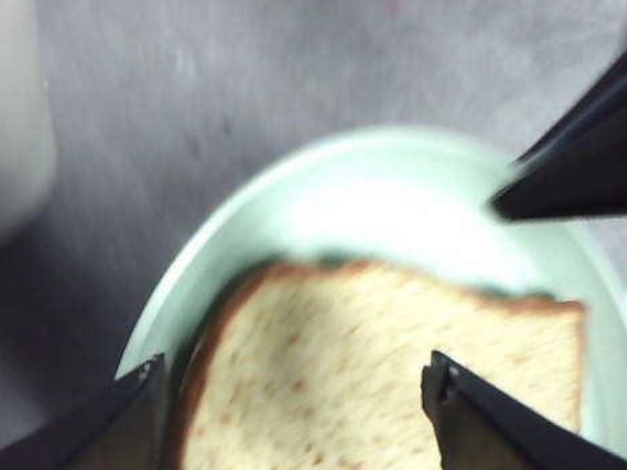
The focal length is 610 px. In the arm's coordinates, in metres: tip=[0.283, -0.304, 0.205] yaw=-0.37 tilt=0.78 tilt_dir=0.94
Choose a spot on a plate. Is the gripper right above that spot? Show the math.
Plate: at (395, 196)
Going straight down, the gripper lands at: (242, 416)
Gap right in the picture ≈ 0.053 m
Gap up in the picture ≈ 0.081 m
Picture right, in the arm's axes = (cos(yaw), sin(yaw)) = (cos(-0.37), sin(-0.37)) = (0.932, -0.362)
Picture up, in the arm's axes = (-sin(yaw), cos(yaw)) = (0.362, 0.932)
Move = gap right · picture right + gap up · picture up = 0.053 · (0.932, -0.362) + 0.081 · (0.362, 0.932) = (0.079, 0.056) m
Goal = tip + move = (0.283, -0.304) + (0.079, 0.056) = (0.362, -0.248) m
Distance to move = √(0.079² + 0.056²) = 0.097 m
Lined up (within 0.02 m)? 0.097 ≥ 0.02, so no
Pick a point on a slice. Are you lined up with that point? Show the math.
Slice: at (329, 466)
Going straight down, the gripper lands at: (242, 416)
Gap right in the picture ≈ 0.030 m
Gap up in the picture ≈ -0.014 m
Picture right, in the arm's axes = (cos(yaw), sin(yaw)) = (cos(-0.37), sin(-0.37)) = (0.932, -0.362)
Picture up, in the arm's axes = (-sin(yaw), cos(yaw)) = (0.362, 0.932)
Move = gap right · picture right + gap up · picture up = 0.030 · (0.932, -0.362) + (-0.014) · (0.362, 0.932) = (0.023, -0.024) m
Goal = tip + move = (0.283, -0.304) + (0.023, -0.024) = (0.306, -0.328) m
Distance to move = √(0.023² + (-0.024)²) = 0.033 m
Lined up (within 0.02 m)? 0.033 ≥ 0.02, so no
